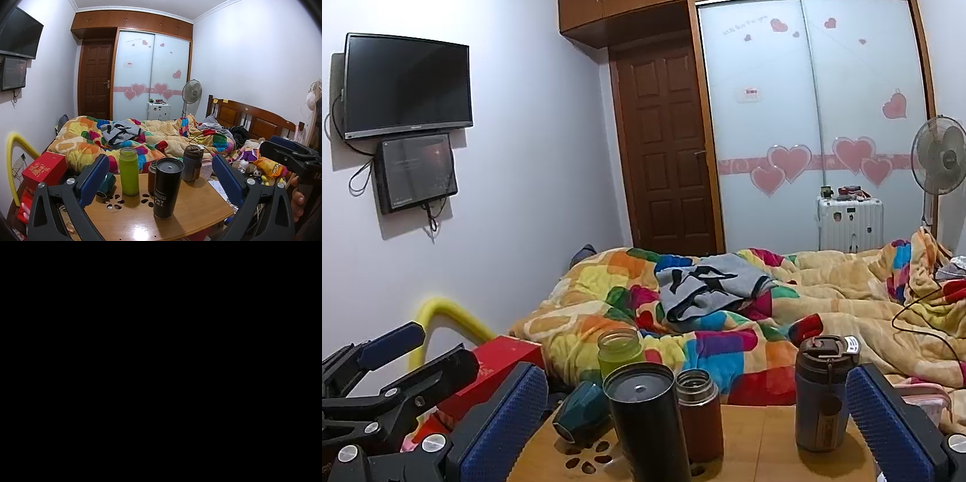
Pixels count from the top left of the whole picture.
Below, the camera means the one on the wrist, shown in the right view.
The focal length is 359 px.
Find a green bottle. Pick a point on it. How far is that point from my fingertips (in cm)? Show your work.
Where the fingertips would meet: pixel (695, 366), depth: about 12.9 cm
Green bottle: pixel (619, 349), depth: about 42.4 cm
Forward = object depth - fingertip depth = 42.4 - 12.9 = 29.5 cm
Right of the fingertips: about -9.1 cm
Down from the fingertips: about 6.4 cm
Distance = sqrt(forward^2 + right^2 + down^2) = sqrt(29.5^2 + (-9.1)^2 + 6.4^2) = 31.5 cm
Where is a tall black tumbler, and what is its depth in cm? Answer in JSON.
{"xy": [653, 445], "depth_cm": 28.4}
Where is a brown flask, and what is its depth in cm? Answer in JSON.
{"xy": [700, 416], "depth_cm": 41.4}
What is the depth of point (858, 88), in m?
1.905
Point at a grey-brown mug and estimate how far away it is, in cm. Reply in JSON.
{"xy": [823, 393], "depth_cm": 39.2}
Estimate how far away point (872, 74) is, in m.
1.842
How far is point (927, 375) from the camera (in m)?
0.644
